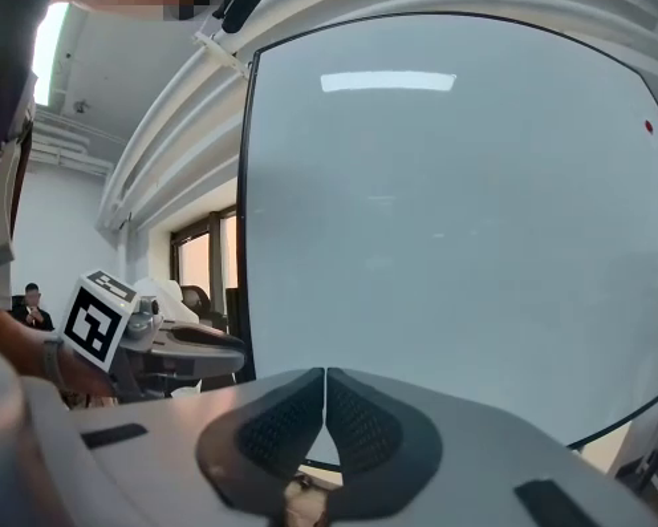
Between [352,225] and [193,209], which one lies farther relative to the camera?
[193,209]

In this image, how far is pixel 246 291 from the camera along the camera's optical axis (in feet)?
1.021

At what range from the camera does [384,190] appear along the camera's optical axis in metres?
0.257

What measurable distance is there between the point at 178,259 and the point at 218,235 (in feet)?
2.949

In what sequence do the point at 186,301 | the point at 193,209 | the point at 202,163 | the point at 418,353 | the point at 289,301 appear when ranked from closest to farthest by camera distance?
the point at 418,353 < the point at 289,301 < the point at 186,301 < the point at 202,163 < the point at 193,209

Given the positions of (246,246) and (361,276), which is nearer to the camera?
(361,276)

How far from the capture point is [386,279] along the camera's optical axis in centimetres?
25.1

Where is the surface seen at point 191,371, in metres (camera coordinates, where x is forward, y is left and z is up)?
(0.162, 0.138, -0.106)

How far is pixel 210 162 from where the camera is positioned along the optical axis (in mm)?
1218

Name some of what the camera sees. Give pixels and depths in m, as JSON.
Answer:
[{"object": "whiteboard", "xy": [462, 221], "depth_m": 0.226}]

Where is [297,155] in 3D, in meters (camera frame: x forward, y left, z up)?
(0.296, 0.049, 0.170)

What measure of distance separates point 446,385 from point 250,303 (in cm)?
31.6

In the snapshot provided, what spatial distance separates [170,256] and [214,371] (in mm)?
2548

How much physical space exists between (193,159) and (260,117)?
1239 millimetres

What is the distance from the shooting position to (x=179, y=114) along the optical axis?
0.833 m

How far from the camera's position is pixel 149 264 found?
1.796 meters

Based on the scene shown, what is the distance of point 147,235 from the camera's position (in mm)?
1807

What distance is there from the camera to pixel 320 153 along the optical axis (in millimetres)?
285
